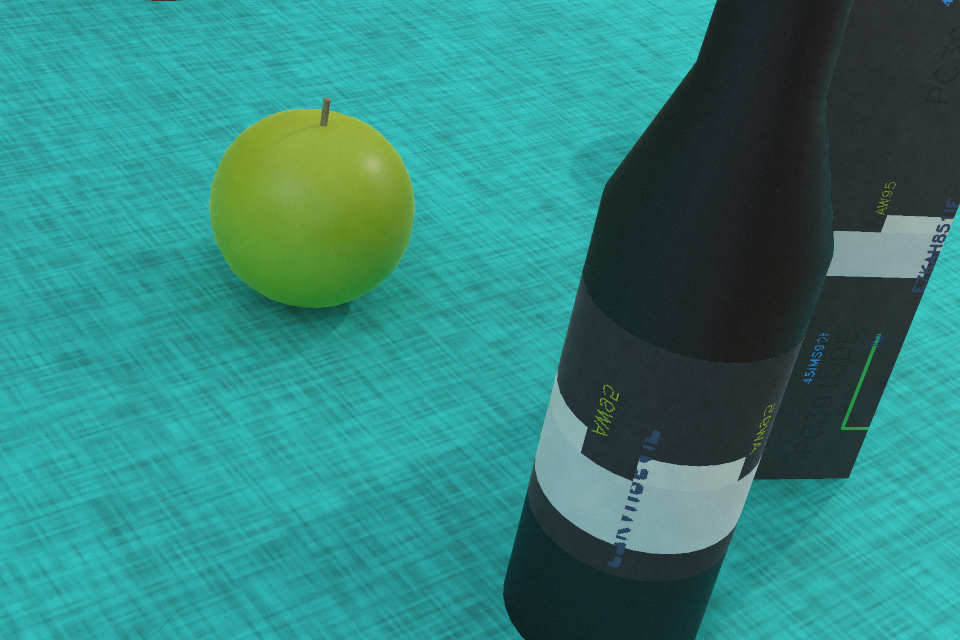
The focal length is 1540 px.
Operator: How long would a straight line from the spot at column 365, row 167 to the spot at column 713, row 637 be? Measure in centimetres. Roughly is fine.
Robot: ~20 cm.
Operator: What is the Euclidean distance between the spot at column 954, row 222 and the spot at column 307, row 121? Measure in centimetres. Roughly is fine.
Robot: ~33 cm.
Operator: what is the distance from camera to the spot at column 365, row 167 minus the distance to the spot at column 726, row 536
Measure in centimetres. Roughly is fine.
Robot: ~11 cm.
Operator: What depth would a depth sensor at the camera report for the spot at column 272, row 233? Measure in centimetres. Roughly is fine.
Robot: ~53 cm.
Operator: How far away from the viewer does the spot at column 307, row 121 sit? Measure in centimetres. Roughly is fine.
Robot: ~54 cm.
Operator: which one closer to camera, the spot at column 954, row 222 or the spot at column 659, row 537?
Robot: The spot at column 659, row 537.
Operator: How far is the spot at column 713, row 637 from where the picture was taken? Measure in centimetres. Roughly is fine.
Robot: ~46 cm.
